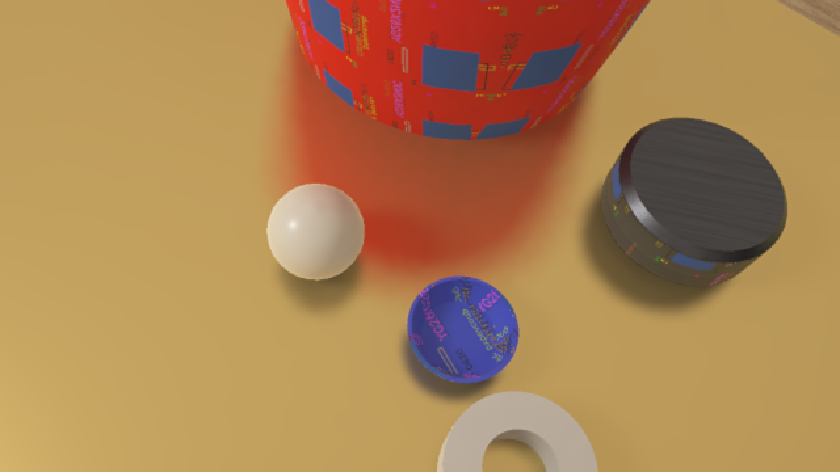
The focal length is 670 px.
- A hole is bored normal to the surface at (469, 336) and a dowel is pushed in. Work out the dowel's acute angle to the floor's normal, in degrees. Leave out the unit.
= 0
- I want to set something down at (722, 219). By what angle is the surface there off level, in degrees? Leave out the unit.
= 0
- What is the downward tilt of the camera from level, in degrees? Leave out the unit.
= 61
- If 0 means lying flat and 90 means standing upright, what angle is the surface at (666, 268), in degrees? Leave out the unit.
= 90
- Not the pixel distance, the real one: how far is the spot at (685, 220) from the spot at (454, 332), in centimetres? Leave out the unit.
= 12.1
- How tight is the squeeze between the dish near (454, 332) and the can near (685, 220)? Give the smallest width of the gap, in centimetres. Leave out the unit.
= 7.2
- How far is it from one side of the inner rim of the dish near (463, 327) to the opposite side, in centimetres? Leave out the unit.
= 4.7
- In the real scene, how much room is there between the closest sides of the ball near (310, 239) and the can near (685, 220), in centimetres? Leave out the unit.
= 12.6
